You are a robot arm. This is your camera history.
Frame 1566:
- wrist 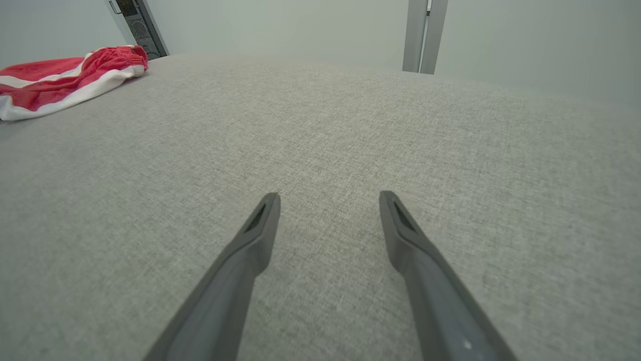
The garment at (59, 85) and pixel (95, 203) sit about 0.339 meters from each other.
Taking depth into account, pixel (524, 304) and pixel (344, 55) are 0.673 meters apart.
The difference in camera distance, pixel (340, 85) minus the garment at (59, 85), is -0.103 meters.
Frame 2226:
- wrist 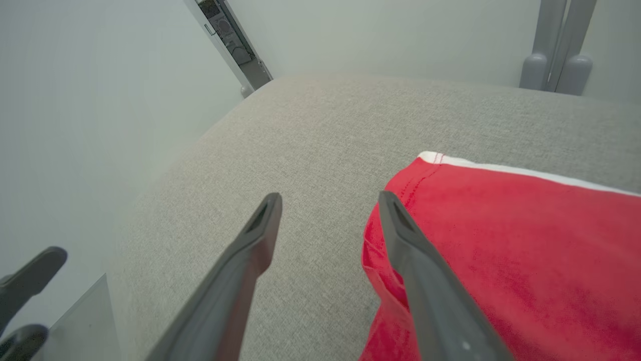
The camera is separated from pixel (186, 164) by 0.444 meters.
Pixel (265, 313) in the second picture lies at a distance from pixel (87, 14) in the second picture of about 0.863 meters.
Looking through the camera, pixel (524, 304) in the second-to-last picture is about 0.082 meters away.
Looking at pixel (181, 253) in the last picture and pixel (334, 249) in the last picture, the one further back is pixel (181, 253) in the last picture.
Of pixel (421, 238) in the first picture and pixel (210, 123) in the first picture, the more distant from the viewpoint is pixel (210, 123) in the first picture.
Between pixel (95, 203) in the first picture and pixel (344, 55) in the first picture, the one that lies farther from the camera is pixel (344, 55) in the first picture.
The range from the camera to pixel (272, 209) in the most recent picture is 0.097 meters.
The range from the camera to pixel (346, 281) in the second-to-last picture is 0.096 meters.
